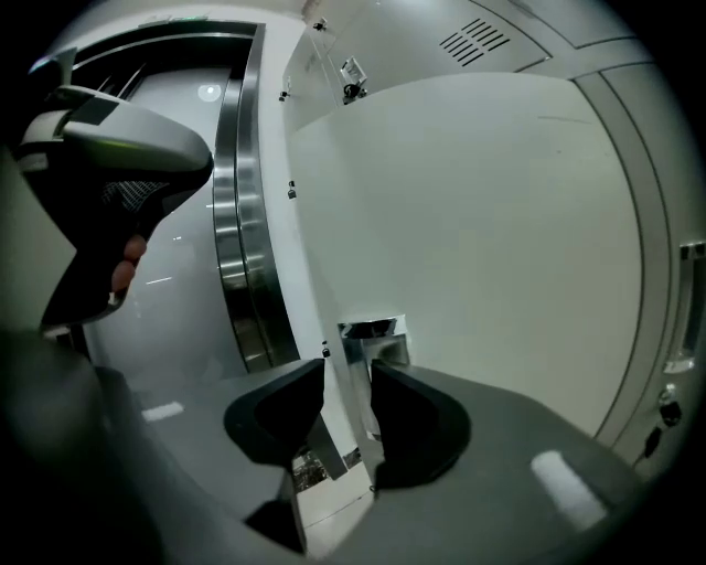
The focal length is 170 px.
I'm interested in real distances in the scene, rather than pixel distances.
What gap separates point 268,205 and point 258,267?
19.2 cm

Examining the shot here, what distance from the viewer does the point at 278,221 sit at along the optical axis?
0.462 meters

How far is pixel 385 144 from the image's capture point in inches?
7.43

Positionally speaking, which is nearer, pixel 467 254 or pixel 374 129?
pixel 467 254

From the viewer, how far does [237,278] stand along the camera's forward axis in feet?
1.774

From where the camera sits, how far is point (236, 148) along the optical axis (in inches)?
15.28

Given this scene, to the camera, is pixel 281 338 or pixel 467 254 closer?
pixel 467 254

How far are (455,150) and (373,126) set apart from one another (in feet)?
0.457

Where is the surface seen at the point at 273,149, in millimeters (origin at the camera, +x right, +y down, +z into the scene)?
(-276, -456, 461)

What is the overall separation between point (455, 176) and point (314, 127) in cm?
37.8

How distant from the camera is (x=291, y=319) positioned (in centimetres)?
45.3

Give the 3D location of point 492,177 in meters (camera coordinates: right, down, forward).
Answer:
(0.127, -0.093, 0.110)

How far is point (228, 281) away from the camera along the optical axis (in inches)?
20.71

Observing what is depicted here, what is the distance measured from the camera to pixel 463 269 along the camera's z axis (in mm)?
152

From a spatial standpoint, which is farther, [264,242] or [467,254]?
[264,242]

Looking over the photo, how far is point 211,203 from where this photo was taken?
51.6 centimetres

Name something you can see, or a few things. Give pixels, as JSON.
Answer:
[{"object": "chrome handle", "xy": [374, 337]}]

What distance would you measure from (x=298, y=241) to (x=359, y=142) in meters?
0.336
